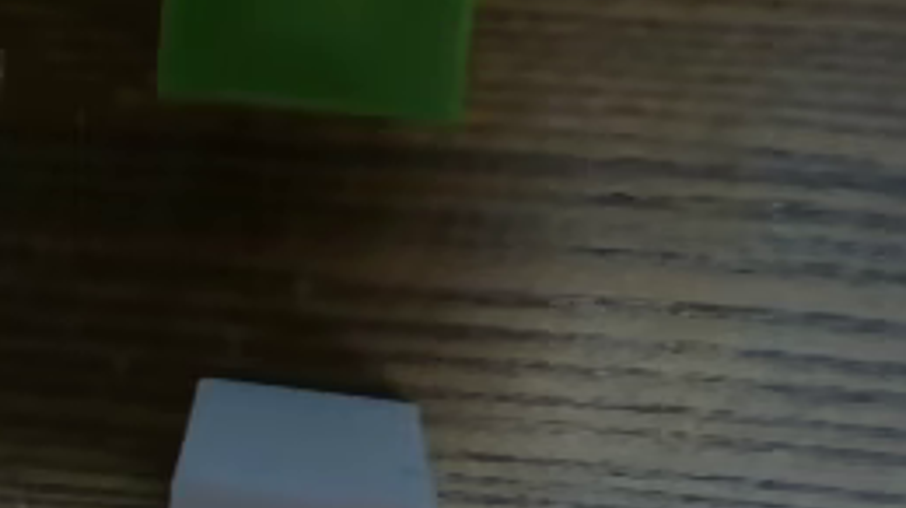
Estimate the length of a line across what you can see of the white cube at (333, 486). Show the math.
Physical size ≈ 2.6 cm
Opposite edges: (173, 486), (432, 486)
Size in pixels = 432 − 173 = 259 px
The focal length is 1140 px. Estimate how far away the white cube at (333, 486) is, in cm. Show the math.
Distance from the camera = focal length × physical size / size in pixels = 1140 × 2.6 / 259 = 11.4 cm
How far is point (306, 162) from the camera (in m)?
0.125
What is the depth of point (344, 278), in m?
0.129
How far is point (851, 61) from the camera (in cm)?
12.1
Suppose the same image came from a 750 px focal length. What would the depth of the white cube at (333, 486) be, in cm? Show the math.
Distance from the camera = focal length × physical size / size in pixels = 750 × 2.6 / 259 = 7.5 cm
